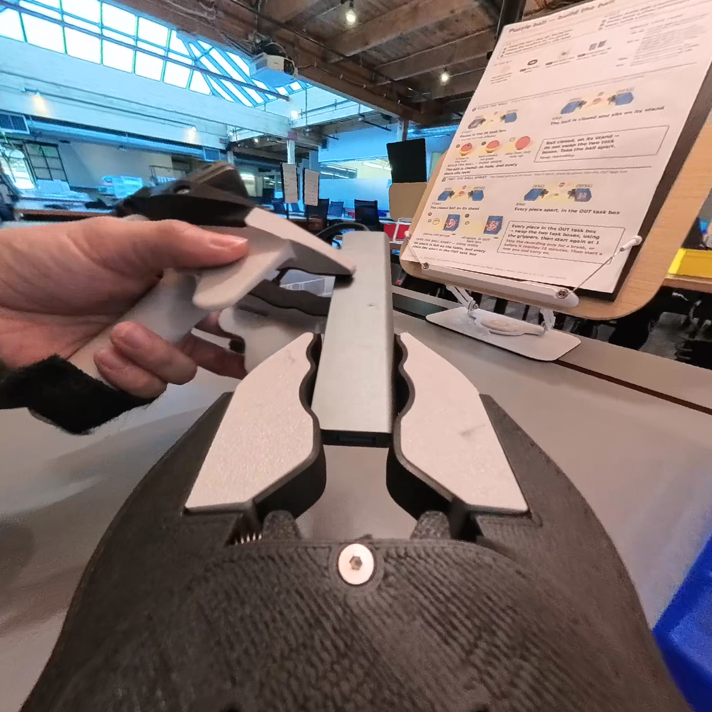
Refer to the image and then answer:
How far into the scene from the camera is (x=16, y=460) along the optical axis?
8.39 inches

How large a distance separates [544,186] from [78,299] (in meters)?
0.502

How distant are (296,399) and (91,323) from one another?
13.4 centimetres

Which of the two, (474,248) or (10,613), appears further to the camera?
(474,248)

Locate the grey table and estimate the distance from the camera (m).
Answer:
[578, 424], 0.296 m

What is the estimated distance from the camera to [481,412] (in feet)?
0.282

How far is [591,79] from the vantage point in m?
0.397

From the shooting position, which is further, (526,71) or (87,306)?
(526,71)

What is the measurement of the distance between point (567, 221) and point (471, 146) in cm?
20.9

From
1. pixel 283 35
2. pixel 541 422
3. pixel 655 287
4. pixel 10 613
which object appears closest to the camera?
pixel 10 613

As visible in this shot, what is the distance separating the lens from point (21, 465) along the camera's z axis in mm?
208

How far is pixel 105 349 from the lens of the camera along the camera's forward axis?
0.451 feet

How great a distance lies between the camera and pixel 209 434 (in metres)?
0.079

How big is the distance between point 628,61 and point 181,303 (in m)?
0.598

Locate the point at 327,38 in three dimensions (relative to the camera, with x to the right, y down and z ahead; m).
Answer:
(-0.462, -5.117, 4.807)

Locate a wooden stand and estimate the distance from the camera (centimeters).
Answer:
(639, 283), 32.6 centimeters

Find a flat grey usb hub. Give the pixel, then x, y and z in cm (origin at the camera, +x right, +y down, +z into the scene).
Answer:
[358, 277], at (0.1, -3.9, 14.8)

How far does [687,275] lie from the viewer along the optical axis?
49.59 inches

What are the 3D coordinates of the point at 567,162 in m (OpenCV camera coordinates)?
(0.274, -0.251, 0.388)

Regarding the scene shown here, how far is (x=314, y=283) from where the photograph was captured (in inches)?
18.02
